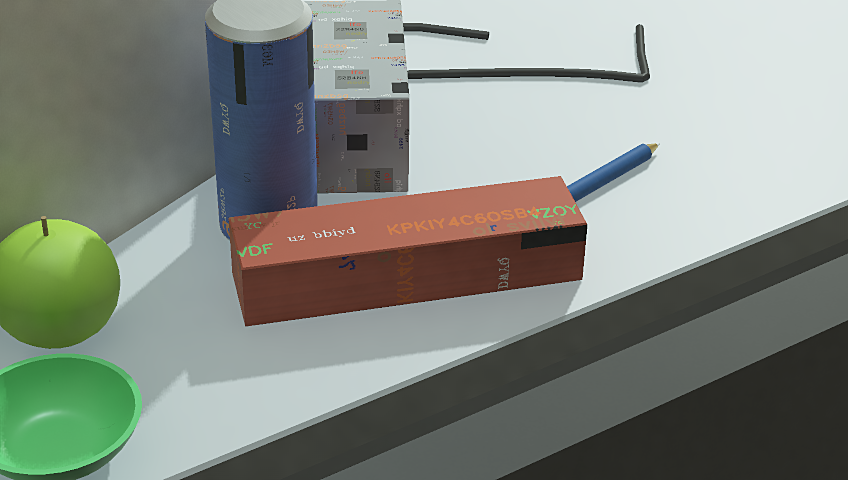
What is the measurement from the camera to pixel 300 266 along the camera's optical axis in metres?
0.809

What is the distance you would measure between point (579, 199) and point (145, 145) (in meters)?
0.239

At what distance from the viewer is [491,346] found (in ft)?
2.674

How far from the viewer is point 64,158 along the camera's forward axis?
82.5cm

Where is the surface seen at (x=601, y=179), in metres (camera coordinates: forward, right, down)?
(0.921, 0.099, -0.034)

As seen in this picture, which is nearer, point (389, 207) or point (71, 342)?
point (71, 342)

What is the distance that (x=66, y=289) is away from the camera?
772 millimetres

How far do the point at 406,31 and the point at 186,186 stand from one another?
0.222 m

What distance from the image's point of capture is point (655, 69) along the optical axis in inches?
40.75

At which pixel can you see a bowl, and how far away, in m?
(64, 416), 0.763 m

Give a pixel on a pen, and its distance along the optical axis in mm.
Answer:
[611, 170], 926 mm

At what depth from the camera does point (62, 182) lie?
831 millimetres

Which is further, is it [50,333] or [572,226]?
[572,226]

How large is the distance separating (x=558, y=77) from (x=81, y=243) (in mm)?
360

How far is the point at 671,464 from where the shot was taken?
39.3cm

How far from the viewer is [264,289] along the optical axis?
81.2cm

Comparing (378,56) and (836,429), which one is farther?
(378,56)

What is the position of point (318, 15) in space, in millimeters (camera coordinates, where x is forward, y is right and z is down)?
(956, -61, -131)

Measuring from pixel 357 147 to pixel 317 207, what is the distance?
69 millimetres
